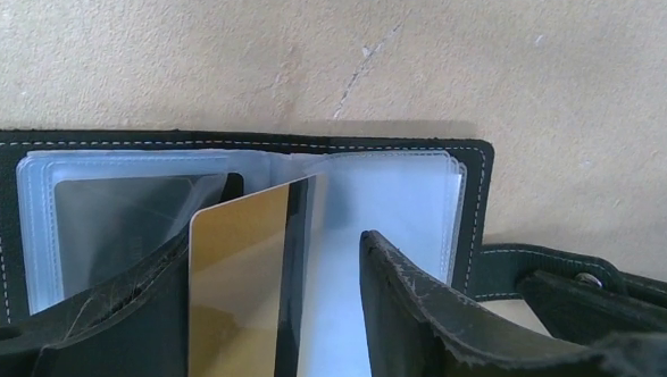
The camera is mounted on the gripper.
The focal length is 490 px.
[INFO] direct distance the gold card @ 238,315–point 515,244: 11.3 centimetres
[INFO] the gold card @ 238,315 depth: 13.1 centimetres
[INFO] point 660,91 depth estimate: 19.3 centimetres
